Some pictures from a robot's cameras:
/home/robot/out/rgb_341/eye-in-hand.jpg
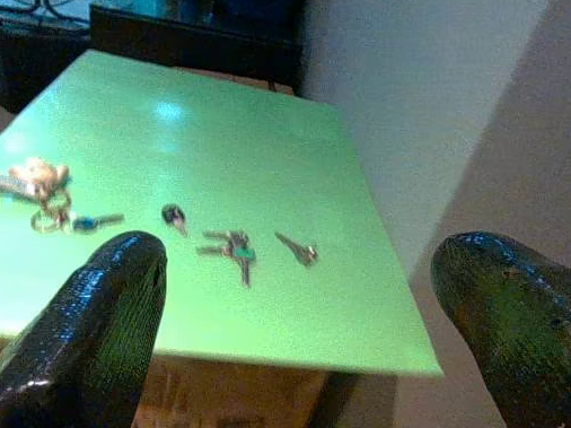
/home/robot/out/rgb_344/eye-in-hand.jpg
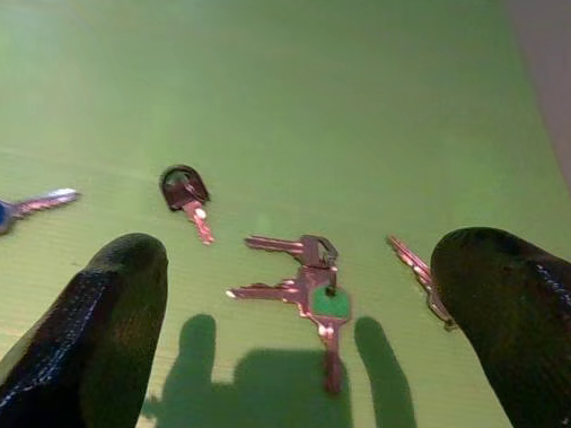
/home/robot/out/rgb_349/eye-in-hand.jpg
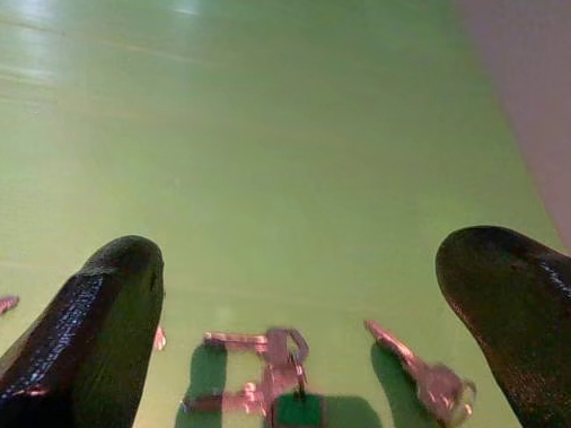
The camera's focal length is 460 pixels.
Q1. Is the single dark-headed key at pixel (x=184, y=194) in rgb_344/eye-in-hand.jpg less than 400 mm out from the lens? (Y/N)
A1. Y

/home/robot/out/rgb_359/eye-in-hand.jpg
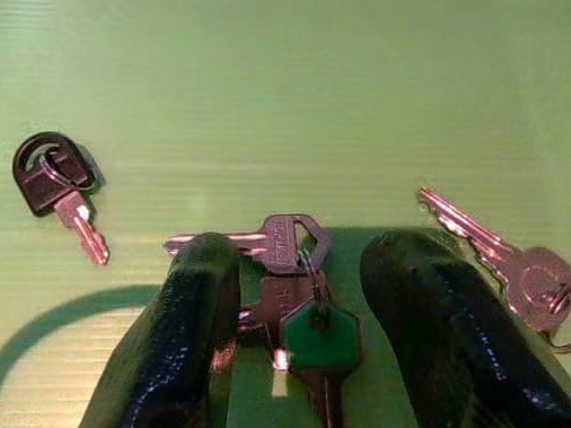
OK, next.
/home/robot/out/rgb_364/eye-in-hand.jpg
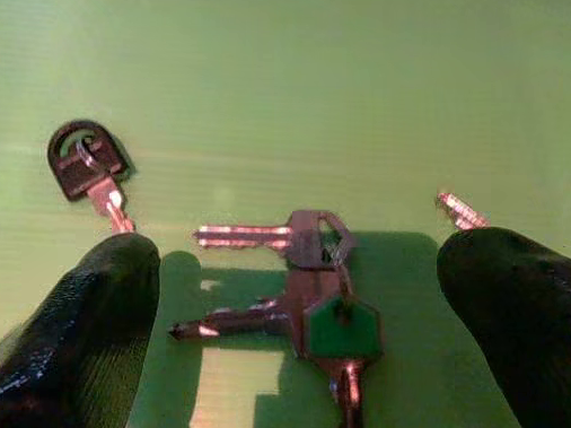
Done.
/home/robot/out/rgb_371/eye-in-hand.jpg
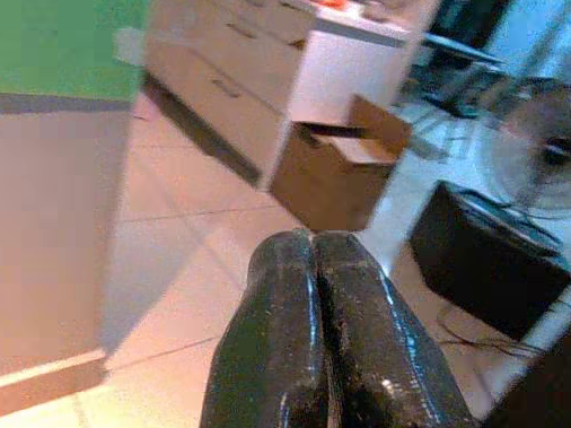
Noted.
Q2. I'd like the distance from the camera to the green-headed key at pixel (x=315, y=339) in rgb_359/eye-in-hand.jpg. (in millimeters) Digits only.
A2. 114

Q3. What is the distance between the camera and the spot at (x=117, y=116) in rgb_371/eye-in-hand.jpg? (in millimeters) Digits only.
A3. 617

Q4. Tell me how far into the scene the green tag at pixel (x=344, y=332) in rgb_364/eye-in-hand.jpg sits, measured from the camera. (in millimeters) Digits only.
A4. 121

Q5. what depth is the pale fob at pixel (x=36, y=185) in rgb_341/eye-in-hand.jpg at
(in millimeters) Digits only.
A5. 432

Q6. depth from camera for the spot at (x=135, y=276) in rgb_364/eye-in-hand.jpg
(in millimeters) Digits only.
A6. 84

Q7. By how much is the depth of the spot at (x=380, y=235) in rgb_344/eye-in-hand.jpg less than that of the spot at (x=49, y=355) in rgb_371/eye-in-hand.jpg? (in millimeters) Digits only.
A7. 558

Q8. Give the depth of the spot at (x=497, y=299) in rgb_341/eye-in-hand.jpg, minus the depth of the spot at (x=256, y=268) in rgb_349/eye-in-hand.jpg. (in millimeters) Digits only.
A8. -142

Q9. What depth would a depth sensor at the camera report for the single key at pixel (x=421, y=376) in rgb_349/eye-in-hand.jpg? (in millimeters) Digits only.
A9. 203

